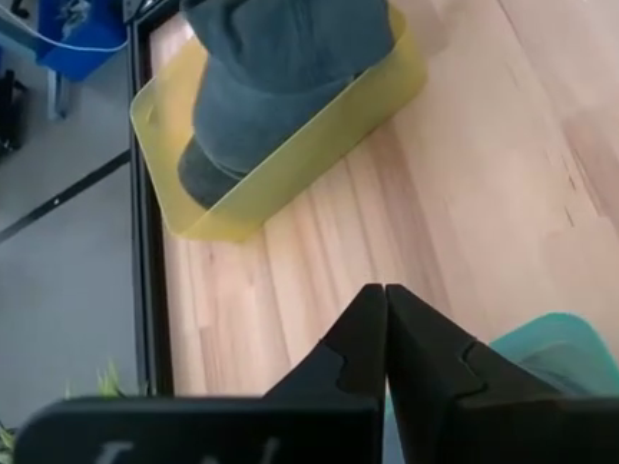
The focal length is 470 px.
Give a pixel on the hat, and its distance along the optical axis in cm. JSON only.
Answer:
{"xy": [287, 40], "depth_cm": 33.2}

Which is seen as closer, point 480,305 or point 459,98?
point 480,305

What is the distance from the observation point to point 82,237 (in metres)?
2.107

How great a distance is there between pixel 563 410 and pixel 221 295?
42.6cm

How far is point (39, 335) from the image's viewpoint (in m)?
2.061

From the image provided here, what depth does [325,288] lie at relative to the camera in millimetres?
384

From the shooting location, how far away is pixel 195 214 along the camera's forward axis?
422 millimetres

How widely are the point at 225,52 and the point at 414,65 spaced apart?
0.147 metres

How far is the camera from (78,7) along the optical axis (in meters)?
2.889

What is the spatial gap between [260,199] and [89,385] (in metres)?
1.702

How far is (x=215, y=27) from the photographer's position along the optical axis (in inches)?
13.04

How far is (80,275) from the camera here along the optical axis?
2033 mm

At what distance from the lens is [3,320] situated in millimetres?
2254

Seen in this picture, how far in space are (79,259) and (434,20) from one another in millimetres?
2023

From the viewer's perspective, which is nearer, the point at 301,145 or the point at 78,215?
the point at 301,145

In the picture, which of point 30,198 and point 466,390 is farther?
point 30,198

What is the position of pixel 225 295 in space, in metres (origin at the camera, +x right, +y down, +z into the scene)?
(-0.078, 0.059, 0.442)

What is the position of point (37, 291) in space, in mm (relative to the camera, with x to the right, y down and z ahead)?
(-1218, 267, 2168)
